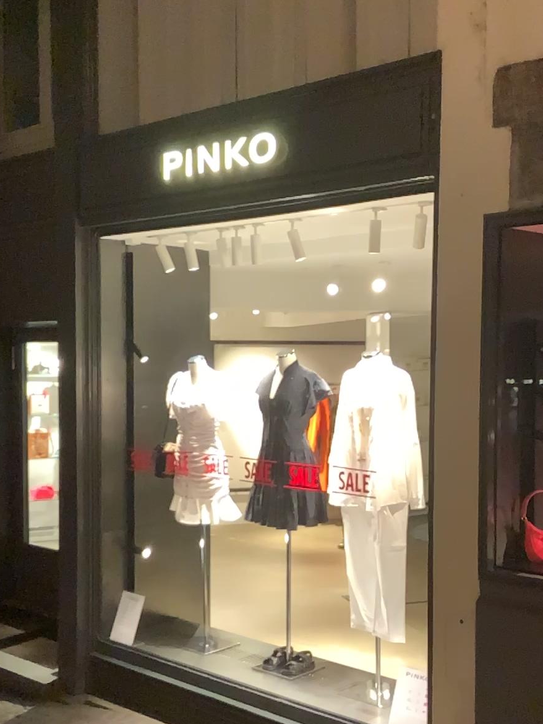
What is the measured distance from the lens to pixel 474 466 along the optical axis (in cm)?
395

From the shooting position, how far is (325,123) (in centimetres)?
456

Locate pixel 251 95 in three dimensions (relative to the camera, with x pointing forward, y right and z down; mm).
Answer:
(4878, -98, -1298)

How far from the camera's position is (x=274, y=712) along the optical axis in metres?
4.88

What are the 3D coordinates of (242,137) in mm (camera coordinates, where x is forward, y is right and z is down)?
(4887, -144, -1099)

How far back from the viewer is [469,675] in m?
3.98

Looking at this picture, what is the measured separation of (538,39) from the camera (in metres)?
3.79

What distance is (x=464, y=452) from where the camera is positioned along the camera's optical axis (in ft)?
13.1

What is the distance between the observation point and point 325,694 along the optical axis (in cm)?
490

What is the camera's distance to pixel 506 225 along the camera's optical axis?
3.92 metres

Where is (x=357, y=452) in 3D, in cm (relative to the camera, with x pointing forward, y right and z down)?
(473, 42, 43)

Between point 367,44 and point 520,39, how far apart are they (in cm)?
79

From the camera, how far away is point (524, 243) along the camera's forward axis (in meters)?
4.22
